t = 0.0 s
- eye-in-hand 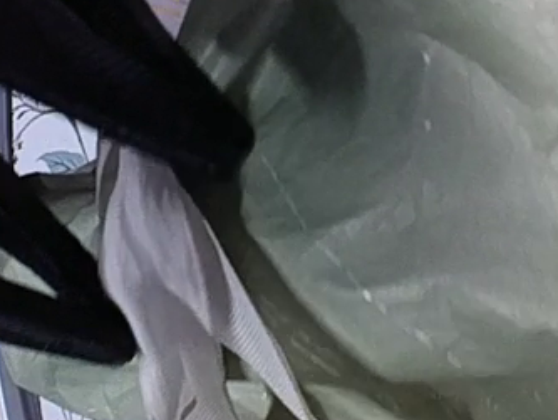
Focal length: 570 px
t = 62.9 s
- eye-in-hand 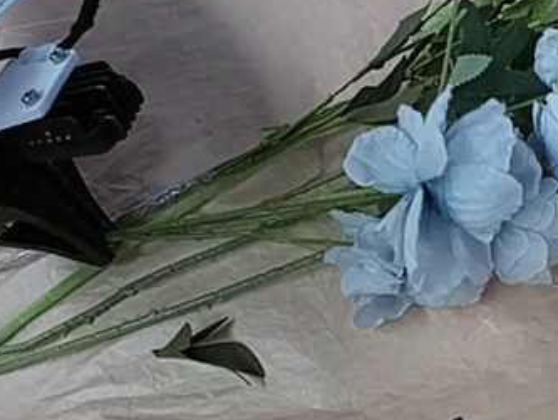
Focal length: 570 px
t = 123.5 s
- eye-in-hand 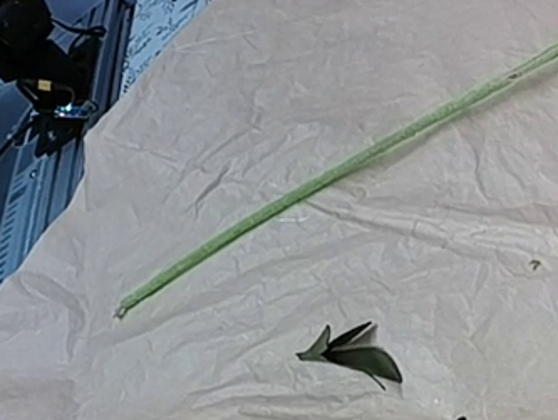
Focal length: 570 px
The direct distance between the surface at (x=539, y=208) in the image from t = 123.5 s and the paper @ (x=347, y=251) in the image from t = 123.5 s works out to 11 centimeters.
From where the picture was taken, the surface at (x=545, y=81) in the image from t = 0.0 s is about 8 centimeters away.
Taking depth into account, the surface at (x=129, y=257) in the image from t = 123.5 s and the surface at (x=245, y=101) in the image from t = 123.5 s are 14 centimeters apart.
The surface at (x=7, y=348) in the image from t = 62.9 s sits 31 centimeters from the camera.
